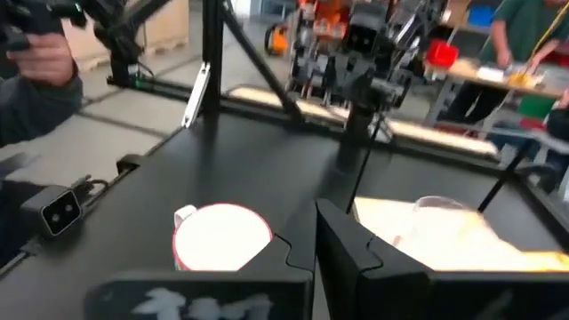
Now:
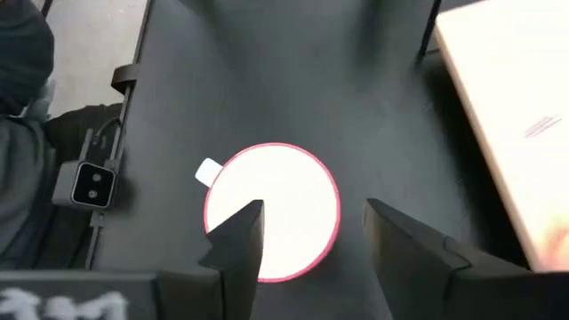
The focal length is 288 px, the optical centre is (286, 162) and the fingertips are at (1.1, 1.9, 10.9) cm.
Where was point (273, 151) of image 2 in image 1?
[230, 208]
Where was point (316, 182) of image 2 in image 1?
[254, 229]
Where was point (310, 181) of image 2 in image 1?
[249, 229]
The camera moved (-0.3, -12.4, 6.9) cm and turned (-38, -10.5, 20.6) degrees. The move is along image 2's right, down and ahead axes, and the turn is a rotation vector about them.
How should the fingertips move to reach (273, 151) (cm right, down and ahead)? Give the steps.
Match in image 1: (230, 208)
Lens distortion: small
Corrected for the turn = (230, 208) rotated by (38, 10.5, -20.6) degrees = (265, 17)
Disparity in y = 17 - 151 = -134 px
Pixels from centre = 17 - 162 = -145 px
Depth = (focal length * move down - pixels from centre * move ahead) / disparity = (288 * (-12.4) - (-145) * 6.9) / (-134) = (-3571.2 - (-1000.5)) / (-134) = -2570.7 / (-134) = 19.2 cm
Right of the camera = (x - centre x) * depth / focal length = (273 - 286) * 19.2 / 288 = -0.9 cm
Down from the camera = (y - centre y) * depth / focal length = (151 - 162) * 19.2 / 288 = -0.7 cm
Offset = (right, down, depth) - fingertips = (-0.9, -0.7, 19.2) - (1.1, 1.9, 10.9) = (-2.0, -2.6, 8.3) cm
Would the fingertips close on that exact spot? no
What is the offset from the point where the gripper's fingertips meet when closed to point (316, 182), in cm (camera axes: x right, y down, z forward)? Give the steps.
Match in image 1: (254, 229)
Lens distortion: small
Corrected for the turn = (254, 229) rotated by (38, 10.5, -20.6) degrees = (298, 30)
Disparity in y = 30 - 182 = -152 px
Pixels from centre = 30 - 162 = -132 px
Depth = (focal length * move down - pixels from centre * move ahead) / disparity = (288 * (-12.4) - (-132) * 6.9) / (-152) = (-3571.2 - (-910.8)) / (-152) = -2660.4 / (-152) = 17.5 cm
Right of the camera = (x - centre x) * depth / focal length = (316 - 286) * 17.5 / 288 = 1.8 cm
Down from the camera = (y - centre y) * depth / focal length = (182 - 162) * 17.5 / 288 = 1.2 cm
Offset = (right, down, depth) - fingertips = (1.8, 1.2, 17.5) - (1.1, 1.9, 10.9) = (0.7, -0.7, 6.6) cm
Would the fingertips close on that exact spot? no
